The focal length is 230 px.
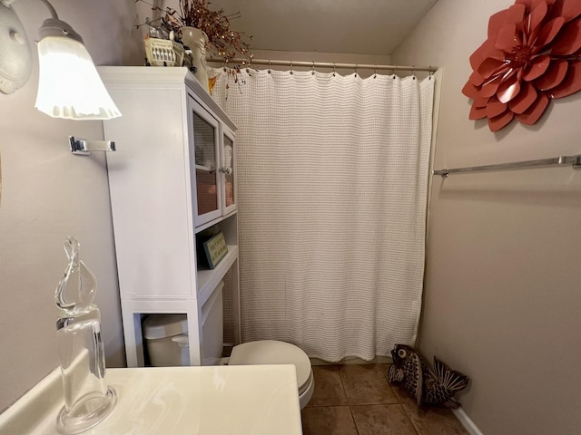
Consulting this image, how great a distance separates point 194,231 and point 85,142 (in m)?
0.35

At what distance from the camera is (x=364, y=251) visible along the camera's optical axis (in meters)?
1.48

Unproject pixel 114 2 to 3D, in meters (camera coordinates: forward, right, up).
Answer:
(0.72, -0.56, 0.68)

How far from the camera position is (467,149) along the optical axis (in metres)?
1.19

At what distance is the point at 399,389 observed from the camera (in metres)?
1.42

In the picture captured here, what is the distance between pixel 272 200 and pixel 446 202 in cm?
102

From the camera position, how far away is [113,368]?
0.66 m

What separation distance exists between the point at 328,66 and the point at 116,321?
1.56m

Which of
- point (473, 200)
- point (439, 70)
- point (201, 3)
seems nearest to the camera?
point (201, 3)

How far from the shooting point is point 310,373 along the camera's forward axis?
3.33 feet

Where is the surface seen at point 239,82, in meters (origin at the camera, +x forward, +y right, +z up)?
(1.29, -0.29, 0.76)

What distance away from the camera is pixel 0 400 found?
0.43 m

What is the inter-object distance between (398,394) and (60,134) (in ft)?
6.37

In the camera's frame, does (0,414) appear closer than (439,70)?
Yes

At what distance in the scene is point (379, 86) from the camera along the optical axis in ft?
4.45

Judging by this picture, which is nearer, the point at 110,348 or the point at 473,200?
the point at 110,348

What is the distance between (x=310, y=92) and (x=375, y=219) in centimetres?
87

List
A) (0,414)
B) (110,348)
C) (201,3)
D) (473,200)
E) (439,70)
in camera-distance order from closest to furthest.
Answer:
(0,414) < (110,348) < (201,3) < (473,200) < (439,70)

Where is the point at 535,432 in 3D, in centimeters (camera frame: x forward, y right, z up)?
(87, 93, -82)

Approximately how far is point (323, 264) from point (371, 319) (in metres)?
0.51

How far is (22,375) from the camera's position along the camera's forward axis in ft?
1.53

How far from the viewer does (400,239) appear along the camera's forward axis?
148 cm

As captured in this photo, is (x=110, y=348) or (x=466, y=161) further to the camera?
(x=466, y=161)
